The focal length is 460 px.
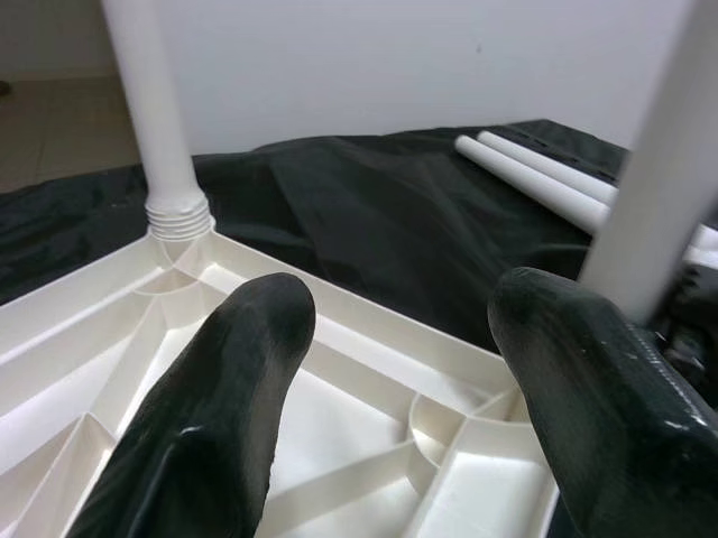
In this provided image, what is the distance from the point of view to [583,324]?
2.62 inches

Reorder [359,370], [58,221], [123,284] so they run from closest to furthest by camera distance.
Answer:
[359,370]
[123,284]
[58,221]

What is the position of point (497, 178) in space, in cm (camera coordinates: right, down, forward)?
(16.9, -11.3, 56.9)

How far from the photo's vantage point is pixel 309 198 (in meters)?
0.49

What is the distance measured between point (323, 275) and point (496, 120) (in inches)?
21.31

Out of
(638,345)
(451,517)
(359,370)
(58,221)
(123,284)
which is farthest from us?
(58,221)

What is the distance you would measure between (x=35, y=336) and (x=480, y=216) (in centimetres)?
40.5

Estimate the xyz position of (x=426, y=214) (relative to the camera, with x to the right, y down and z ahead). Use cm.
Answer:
(6.7, -5.7, 47.7)

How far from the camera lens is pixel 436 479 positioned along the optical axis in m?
0.21

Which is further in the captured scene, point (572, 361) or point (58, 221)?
point (58, 221)

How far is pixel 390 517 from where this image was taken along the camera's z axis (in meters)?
0.21

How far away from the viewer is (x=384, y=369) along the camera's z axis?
0.28 metres

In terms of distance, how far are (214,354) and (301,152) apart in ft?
1.77

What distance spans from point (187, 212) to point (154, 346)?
10.4 centimetres

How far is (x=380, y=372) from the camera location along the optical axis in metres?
0.26

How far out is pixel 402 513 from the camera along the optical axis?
0.21 m

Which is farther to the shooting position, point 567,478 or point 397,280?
point 397,280

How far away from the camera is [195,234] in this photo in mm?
351

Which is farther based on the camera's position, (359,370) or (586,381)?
(359,370)

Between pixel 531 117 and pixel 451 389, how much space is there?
68.0cm

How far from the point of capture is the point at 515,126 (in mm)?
787

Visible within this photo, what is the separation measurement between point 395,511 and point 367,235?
10.65 inches

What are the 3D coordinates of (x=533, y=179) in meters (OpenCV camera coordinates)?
(0.195, -0.102, 0.516)
